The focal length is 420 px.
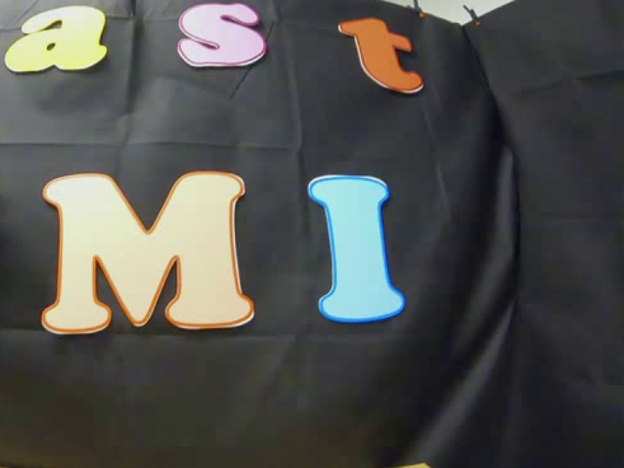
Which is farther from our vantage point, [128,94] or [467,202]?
[467,202]

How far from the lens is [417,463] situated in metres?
0.761

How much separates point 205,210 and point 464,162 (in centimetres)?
62.7

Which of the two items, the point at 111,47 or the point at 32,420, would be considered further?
the point at 111,47

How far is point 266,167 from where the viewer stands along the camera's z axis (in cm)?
76.2

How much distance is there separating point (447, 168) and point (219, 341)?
2.182ft

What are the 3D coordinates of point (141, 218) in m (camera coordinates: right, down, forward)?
(-0.288, -0.037, 0.654)

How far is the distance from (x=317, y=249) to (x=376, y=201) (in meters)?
0.179

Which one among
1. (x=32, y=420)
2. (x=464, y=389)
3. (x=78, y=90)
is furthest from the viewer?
(x=464, y=389)

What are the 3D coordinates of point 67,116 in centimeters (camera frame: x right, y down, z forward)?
(-43.7, -28.0, 65.0)

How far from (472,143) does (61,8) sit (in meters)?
1.041

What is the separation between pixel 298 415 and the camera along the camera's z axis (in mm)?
671

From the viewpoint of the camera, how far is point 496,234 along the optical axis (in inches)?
36.49

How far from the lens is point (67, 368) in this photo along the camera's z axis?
543 millimetres

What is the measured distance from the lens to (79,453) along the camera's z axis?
0.521 m

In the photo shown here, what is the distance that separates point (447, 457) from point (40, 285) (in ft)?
3.168

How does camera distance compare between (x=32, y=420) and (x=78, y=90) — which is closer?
(x=32, y=420)

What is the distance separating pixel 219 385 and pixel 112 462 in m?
0.257

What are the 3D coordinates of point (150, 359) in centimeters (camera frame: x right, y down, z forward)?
(-26.1, 23.4, 60.0)

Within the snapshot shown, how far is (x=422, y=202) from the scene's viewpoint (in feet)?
2.822

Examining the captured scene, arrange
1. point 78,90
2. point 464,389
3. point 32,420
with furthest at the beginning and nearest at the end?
point 464,389 → point 78,90 → point 32,420

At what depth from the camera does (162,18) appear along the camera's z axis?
2.582 ft

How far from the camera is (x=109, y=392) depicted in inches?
22.16
